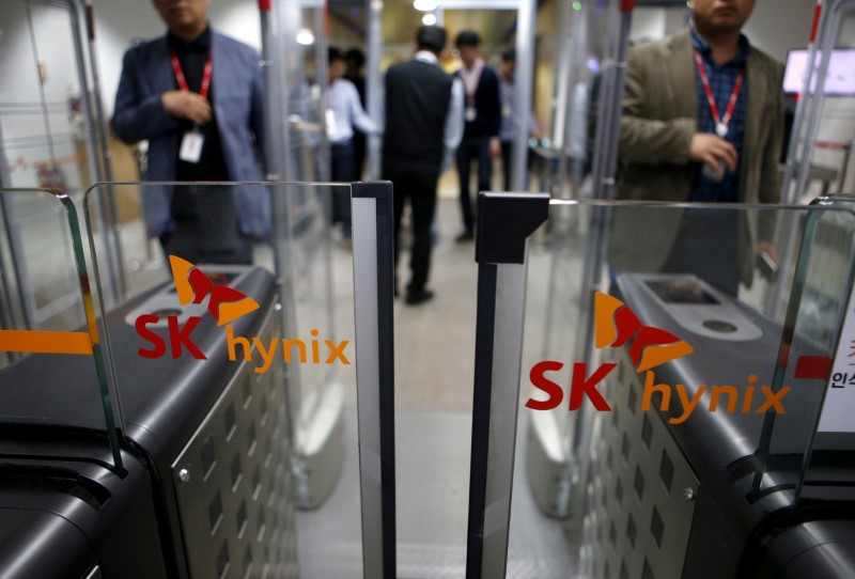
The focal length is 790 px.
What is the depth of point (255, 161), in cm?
320.0
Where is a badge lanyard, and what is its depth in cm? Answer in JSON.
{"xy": [193, 135], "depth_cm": 300.7}
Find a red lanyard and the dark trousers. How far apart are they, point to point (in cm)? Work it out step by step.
Red lanyard: at (711, 98), depth ≈ 267.5 cm
Dark trousers: at (420, 216), depth ≈ 484.4 cm
Gap across the image ≈ 102.2 cm
Depth gap = 484.4 − 267.5 = 216.9 cm
Distance = √(gap across the image² + depth gap²) = √(102.2² + 216.9²) = 239.8 cm
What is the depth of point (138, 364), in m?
2.01
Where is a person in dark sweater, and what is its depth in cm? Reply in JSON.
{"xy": [419, 145], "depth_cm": 465.6}
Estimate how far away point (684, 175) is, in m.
2.76
